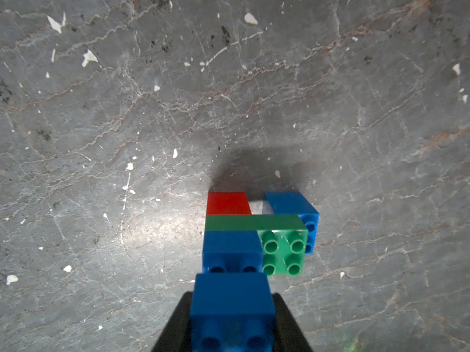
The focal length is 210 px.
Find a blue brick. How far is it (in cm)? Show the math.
Location: (233, 313)
Edges: (190, 321), (275, 321)
Apparent span = 275 - 190 = 85 px
Real span ≈ 2.9 cm
Depth = focal length × real span / apparent span = 210 × 2.9 / 85 = 7.2 cm
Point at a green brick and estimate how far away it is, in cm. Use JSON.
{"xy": [281, 231], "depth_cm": 12.7}
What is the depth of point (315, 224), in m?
0.15
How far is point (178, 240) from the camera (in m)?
0.19
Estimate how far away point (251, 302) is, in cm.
7.7
